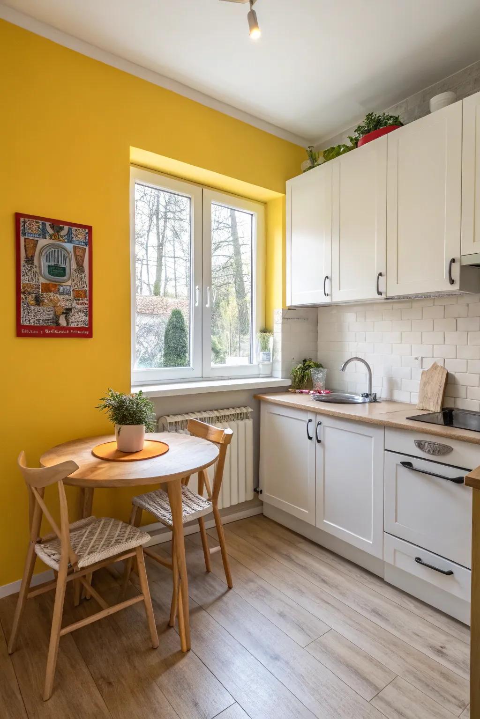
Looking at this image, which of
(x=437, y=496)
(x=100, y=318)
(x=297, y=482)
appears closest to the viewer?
(x=437, y=496)

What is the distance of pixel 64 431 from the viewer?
2.20m

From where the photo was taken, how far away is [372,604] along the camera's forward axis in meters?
2.04

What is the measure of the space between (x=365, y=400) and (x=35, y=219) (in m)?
2.24

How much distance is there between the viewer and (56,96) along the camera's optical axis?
6.98 feet

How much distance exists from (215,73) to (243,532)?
2962 mm

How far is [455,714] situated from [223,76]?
3.30 metres

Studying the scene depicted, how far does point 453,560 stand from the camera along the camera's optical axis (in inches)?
73.4

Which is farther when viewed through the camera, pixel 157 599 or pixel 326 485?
pixel 326 485

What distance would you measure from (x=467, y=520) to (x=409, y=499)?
0.93ft

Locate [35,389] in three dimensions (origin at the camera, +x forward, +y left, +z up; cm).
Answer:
(210, 106, -15)

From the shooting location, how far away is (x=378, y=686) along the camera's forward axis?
1550mm

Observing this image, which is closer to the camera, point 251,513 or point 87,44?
point 87,44

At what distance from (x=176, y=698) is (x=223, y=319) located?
2.25 m

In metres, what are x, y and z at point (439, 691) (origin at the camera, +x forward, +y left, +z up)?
(1.54, -0.76, -1.26)

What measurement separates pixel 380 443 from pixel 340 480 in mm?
390

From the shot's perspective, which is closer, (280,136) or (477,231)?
(477,231)

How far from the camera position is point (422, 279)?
2.23 meters

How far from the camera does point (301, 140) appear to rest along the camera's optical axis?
3.29m

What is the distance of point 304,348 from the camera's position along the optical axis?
334 centimetres

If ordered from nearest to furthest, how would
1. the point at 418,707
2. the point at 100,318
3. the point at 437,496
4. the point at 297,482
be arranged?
the point at 418,707
the point at 437,496
the point at 100,318
the point at 297,482

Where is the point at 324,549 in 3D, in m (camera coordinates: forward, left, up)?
(2.57, -0.54, -1.21)

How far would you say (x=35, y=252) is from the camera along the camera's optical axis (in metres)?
2.08
